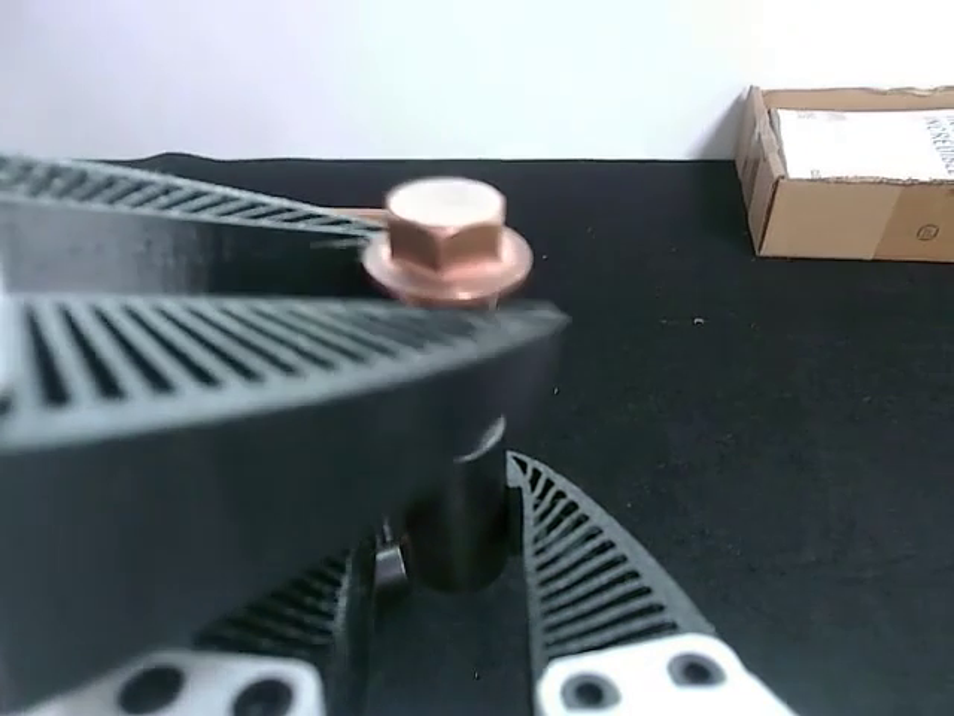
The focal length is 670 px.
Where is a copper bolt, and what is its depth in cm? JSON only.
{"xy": [444, 252], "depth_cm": 8.8}
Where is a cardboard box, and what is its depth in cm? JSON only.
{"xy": [853, 217], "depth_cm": 35.0}
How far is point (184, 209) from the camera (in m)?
0.10
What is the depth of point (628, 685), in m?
0.07
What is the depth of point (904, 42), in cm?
38.4
